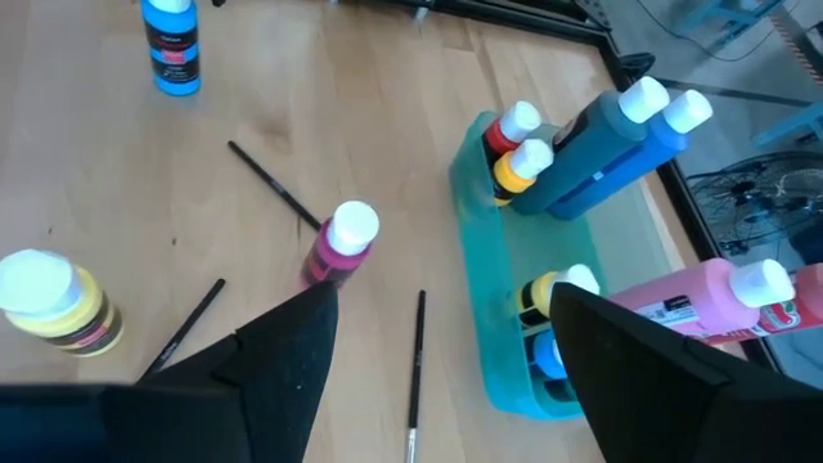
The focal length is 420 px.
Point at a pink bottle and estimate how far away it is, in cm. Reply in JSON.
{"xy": [707, 300], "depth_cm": 27.8}
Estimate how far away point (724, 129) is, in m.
2.540
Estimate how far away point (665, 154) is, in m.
0.348
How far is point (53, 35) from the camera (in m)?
0.319
